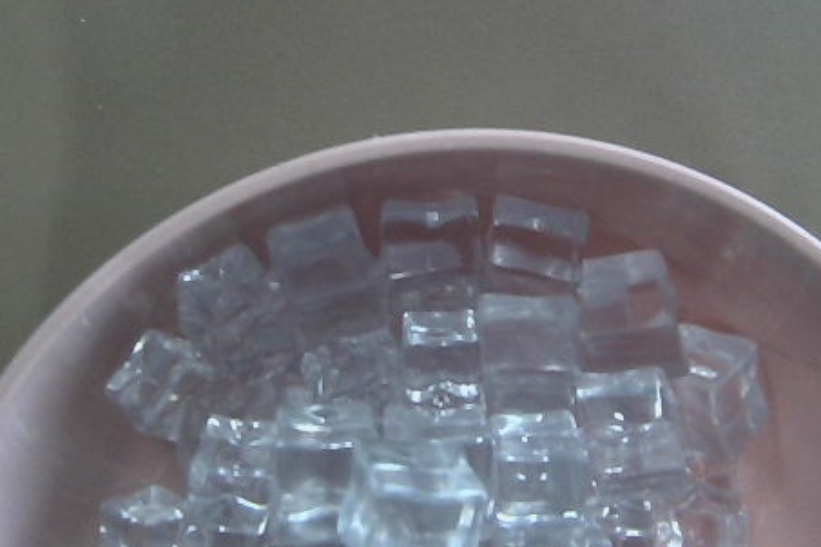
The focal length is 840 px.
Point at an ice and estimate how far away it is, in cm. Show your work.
Pixel: (424, 538)
Edges: (341, 513), (482, 513)
Size in pixels = 482 - 341 = 141 px
Actual size ≈ 3.3 cm
Depth = focal length × actual size / size in pixels = 840 × 3.3 / 141 = 19.7 cm
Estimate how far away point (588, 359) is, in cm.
19.8
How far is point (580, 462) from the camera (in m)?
0.20
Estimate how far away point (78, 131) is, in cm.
24.1
